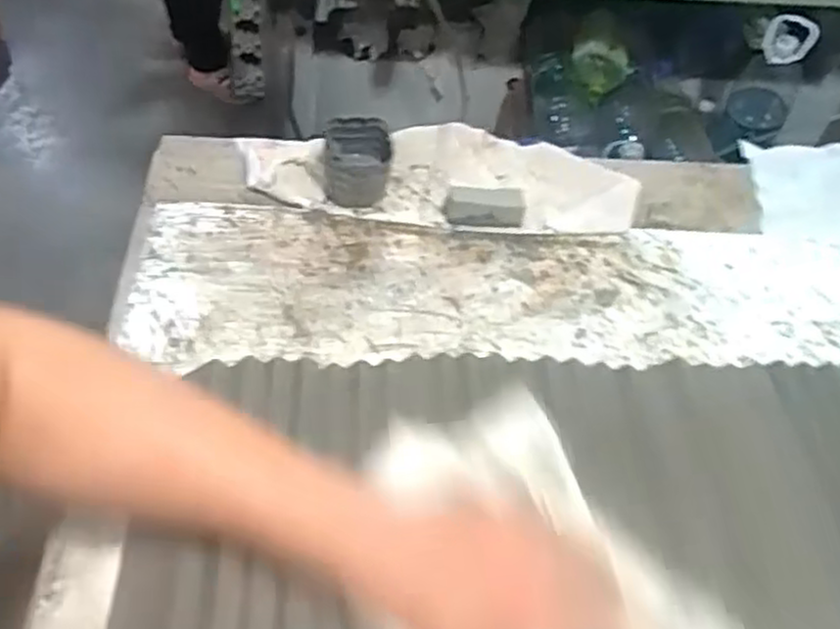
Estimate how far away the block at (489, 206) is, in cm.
68.8
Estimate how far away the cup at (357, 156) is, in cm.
69.8
